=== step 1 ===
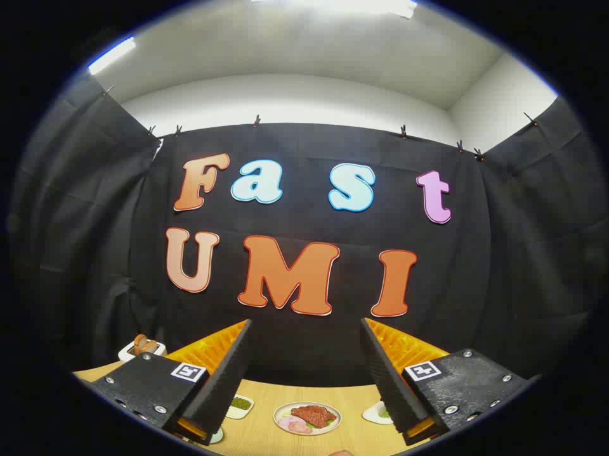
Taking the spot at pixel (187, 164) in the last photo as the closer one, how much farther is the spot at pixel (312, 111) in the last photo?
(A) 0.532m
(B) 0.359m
(B) 0.359m
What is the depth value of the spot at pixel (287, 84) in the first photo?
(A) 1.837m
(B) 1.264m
(B) 1.264m
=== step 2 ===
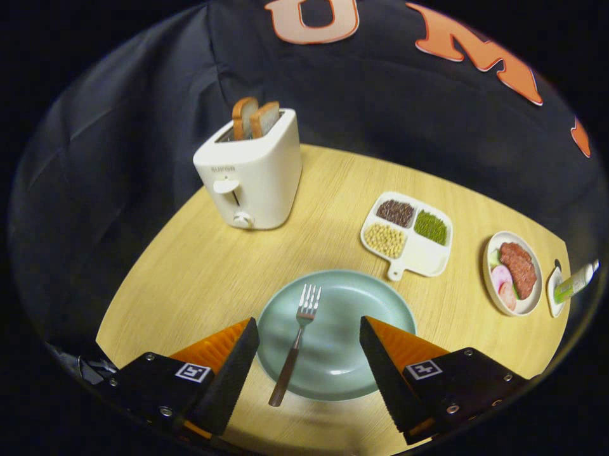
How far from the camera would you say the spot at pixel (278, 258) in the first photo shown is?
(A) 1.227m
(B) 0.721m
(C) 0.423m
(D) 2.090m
(B) 0.721m
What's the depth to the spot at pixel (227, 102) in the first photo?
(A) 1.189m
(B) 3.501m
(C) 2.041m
(A) 1.189m
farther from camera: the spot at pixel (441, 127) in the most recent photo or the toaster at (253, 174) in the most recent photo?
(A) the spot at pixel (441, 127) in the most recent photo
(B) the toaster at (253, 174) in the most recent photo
(A) the spot at pixel (441, 127) in the most recent photo
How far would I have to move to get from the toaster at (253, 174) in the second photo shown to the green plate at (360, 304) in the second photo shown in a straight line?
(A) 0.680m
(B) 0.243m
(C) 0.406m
(B) 0.243m
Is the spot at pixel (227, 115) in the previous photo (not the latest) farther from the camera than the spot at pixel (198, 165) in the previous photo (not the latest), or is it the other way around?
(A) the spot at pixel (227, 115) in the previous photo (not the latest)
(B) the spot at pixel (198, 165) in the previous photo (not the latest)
(A) the spot at pixel (227, 115) in the previous photo (not the latest)
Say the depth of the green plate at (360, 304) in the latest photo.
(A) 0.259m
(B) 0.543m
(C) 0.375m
(A) 0.259m
